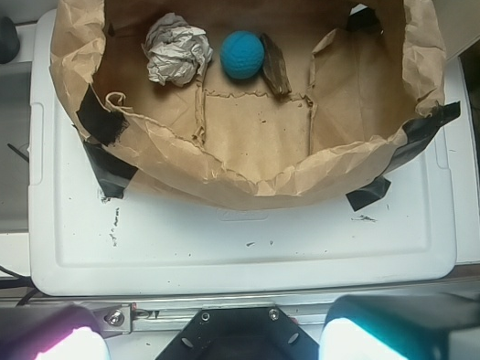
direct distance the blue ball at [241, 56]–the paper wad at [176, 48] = 5.8 cm
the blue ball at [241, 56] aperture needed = 4.0 cm
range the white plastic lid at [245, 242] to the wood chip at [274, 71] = 16.4 cm
